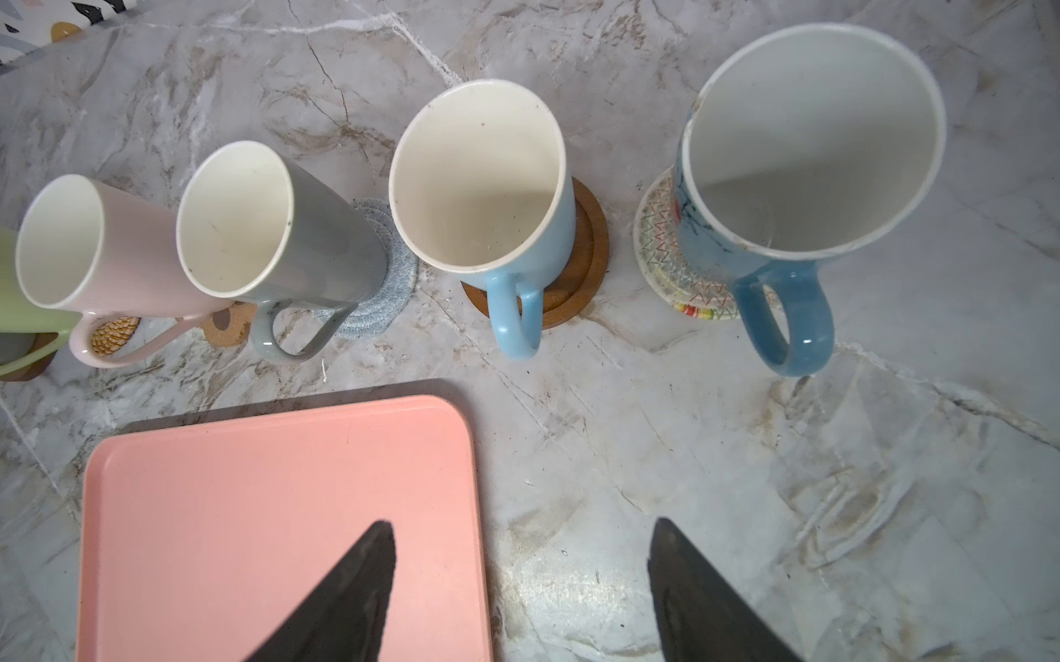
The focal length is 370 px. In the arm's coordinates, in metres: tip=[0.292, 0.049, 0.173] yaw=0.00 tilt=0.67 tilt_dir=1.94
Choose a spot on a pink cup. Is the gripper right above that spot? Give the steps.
Pink cup: at (97, 263)
Spot straight below the gripper: (584, 448)
Offset right in the picture ≈ -0.275 m
Offset up in the picture ≈ 0.106 m
Picture right, in the arm's axes = (cos(yaw), sin(yaw)) = (cos(0.00), sin(0.00)) = (1.000, 0.000)
Picture up, in the arm's axes = (-sin(yaw), cos(yaw)) = (0.000, 1.000)
Move = offset right × picture right + offset up × picture up = -0.275 × (1.000, 0.000) + 0.106 × (0.000, 1.000) = (-0.275, 0.106) m
Target = tip + move = (0.292, 0.049) + (-0.275, 0.106) = (0.017, 0.155) m
Distance to move = √((-0.275)² + 0.106²) = 0.295 m
Lined up (within 0.02 m)? 0.295 ≥ 0.02, so no
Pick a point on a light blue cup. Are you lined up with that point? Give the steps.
Light blue cup: at (815, 134)
Spot straight below the gripper: (584, 448)
Offset right in the picture ≈ 0.115 m
Offset up in the picture ≈ 0.142 m
Picture right, in the arm's axes = (cos(yaw), sin(yaw)) = (cos(0.00), sin(0.00)) = (1.000, 0.000)
Picture up, in the arm's axes = (-sin(yaw), cos(yaw)) = (0.000, 1.000)
Move = offset right × picture right + offset up × picture up = 0.115 × (1.000, 0.000) + 0.142 × (0.000, 1.000) = (0.115, 0.142) m
Target = tip + move = (0.292, 0.049) + (0.115, 0.142) = (0.407, 0.191) m
Distance to move = √(0.115² + 0.142²) = 0.183 m
Lined up (within 0.02 m)? 0.183 ≥ 0.02, so no
